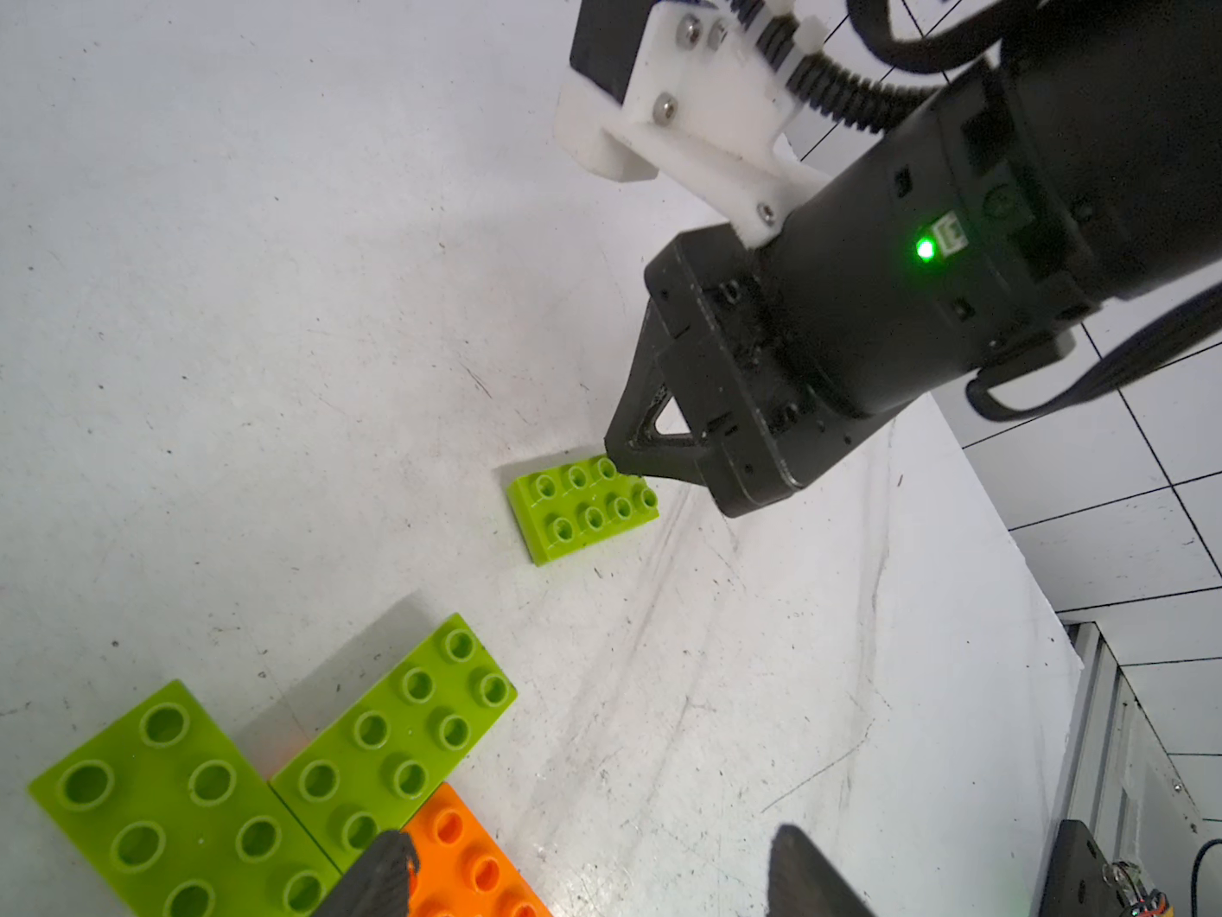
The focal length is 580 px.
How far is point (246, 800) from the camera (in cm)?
13.4
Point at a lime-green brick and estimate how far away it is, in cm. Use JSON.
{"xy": [581, 502], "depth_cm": 22.7}
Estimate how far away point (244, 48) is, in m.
0.216
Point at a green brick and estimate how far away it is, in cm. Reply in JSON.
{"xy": [172, 815], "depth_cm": 12.7}
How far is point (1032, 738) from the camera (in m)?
0.378
